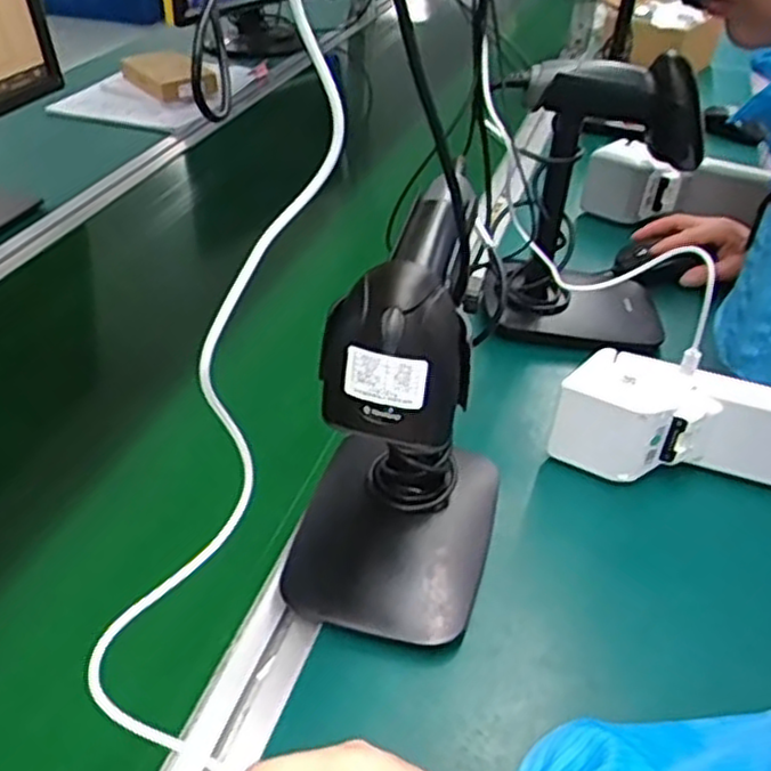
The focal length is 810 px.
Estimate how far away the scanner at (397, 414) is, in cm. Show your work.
Edge pixels: (441, 178), (364, 635)
True size ~ 27.0 cm
Size in the image = sqrt((441 - 364)**2 + (635 - 178)**2) = 463 px
Depth = focal length * true size / size in the image = 810 * 27.0 / 463 = 47.2 cm
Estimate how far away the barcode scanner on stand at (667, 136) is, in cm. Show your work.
Edge pixels: (603, 60), (596, 349)
True size ~ 25.1 cm
Size in the image = sqrt((603 - 596)**2 + (349 - 60)**2) = 289 px
Depth = focal length * true size / size in the image = 810 * 25.1 / 289 = 70.3 cm
